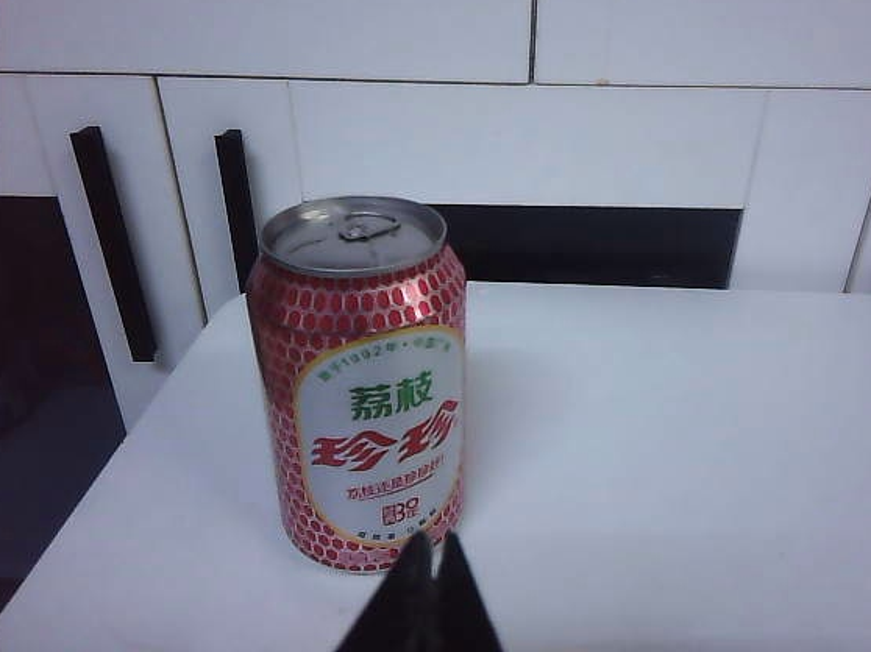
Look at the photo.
Check whether the camera can see a can.
Answer:
Yep
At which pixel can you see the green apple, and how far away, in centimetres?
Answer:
Can't see any green apple
